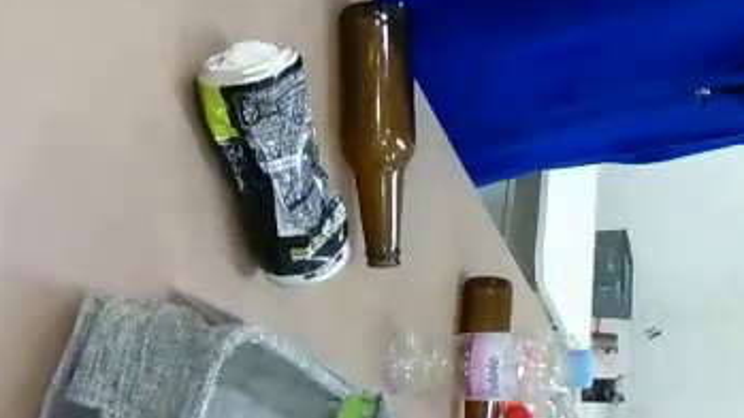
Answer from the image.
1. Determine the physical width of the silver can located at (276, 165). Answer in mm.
Around 54 millimetres
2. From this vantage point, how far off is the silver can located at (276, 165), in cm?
Around 40.4 centimetres
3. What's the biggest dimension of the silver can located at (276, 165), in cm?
Around 13.5 centimetres
